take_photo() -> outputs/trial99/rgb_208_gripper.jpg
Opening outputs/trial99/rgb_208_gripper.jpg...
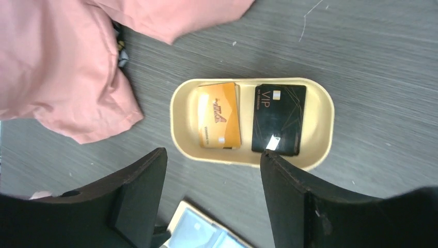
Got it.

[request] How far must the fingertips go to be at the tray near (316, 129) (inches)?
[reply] 6.7
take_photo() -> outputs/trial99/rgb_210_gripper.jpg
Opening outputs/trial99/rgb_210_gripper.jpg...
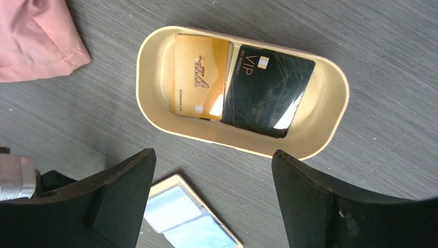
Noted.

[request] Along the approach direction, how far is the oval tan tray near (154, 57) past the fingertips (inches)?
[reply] 4.7
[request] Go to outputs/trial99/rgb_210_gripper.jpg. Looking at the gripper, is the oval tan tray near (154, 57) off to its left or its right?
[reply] left
